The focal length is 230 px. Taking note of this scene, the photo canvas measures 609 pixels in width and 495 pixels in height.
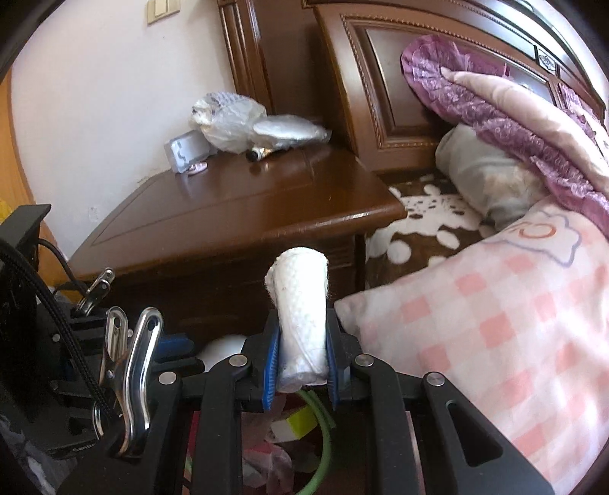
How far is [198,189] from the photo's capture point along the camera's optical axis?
27.9cm

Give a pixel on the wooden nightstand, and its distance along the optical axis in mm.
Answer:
(236,213), 201 mm

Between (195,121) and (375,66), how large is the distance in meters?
0.336

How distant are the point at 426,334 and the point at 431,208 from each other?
21.5 cm

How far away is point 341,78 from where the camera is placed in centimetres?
27.1

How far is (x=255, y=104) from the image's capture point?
0.363 m

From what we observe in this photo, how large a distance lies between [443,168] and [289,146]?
238 mm

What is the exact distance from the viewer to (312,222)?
0.170 meters

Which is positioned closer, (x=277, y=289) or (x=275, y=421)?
(x=277, y=289)

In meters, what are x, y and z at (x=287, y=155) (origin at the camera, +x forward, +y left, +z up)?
(0.316, 0.026, 0.143)

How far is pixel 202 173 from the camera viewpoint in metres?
0.340

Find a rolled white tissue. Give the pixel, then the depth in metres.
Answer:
(301, 305), 0.109 metres

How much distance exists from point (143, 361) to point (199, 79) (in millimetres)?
552

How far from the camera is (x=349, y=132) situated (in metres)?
0.299

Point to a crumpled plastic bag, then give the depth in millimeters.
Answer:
[232, 122], 351 millimeters

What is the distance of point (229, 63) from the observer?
1.161 ft

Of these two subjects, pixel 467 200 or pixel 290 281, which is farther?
pixel 467 200

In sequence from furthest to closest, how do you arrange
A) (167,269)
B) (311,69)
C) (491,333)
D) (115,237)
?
(311,69), (115,237), (167,269), (491,333)

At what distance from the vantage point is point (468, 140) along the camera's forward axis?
0.222 metres

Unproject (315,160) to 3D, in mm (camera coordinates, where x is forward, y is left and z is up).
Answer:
(283, -13, 122)
